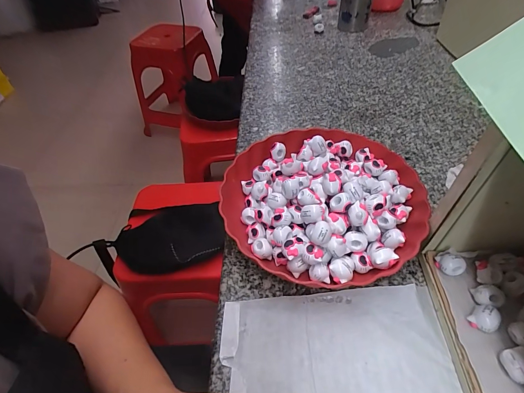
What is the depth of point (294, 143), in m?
0.361
